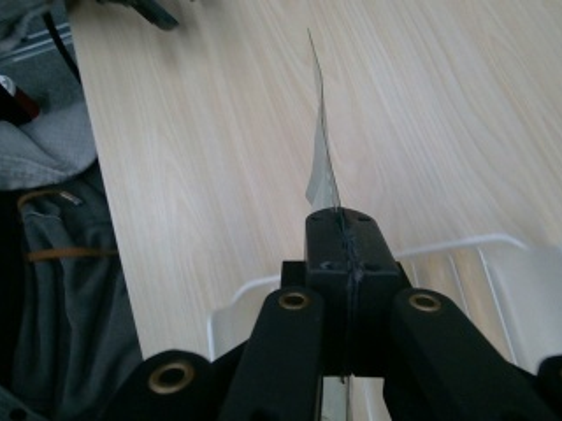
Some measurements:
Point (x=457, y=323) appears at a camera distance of 2.6 inches.
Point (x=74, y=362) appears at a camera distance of 16.8 inches.
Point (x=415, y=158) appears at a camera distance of 13.9 inches.
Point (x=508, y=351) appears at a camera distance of 11.7 inches.
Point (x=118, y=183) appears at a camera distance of 15.4 inches.
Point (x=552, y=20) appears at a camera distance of 14.5 inches.
